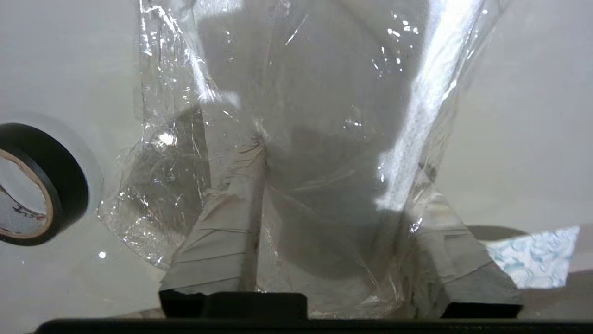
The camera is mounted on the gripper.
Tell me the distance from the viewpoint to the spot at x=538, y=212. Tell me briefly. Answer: Somewhere near 30.0 centimetres.
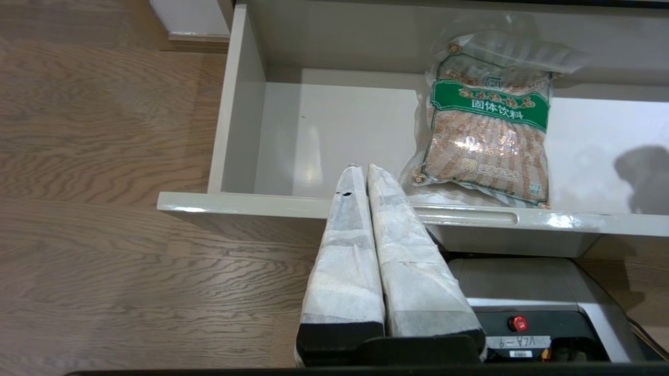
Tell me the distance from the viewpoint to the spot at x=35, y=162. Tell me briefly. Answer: Somewhere near 96.6 centimetres.
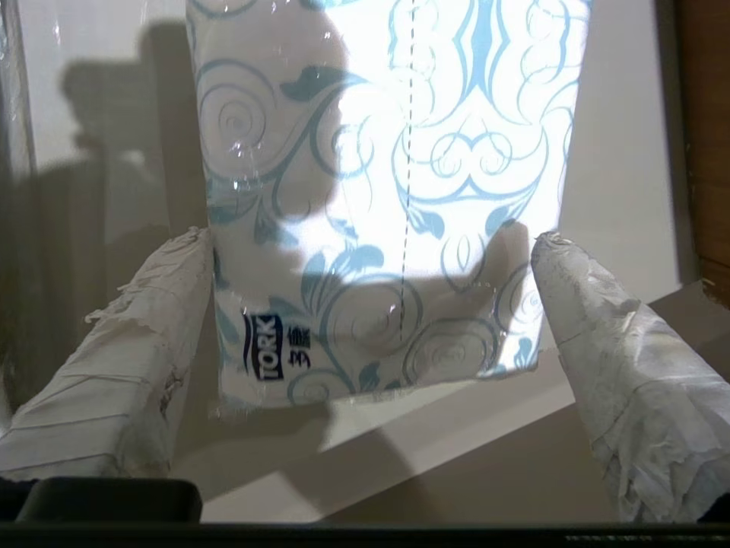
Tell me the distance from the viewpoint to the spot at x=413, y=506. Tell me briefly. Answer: Somewhere near 44.7 centimetres.
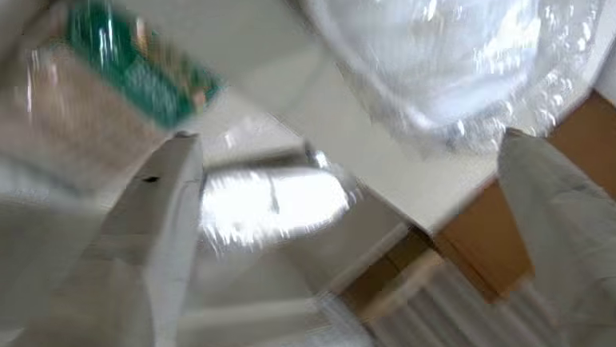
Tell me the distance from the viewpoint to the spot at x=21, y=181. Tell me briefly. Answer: Somewhere near 51.3 centimetres.
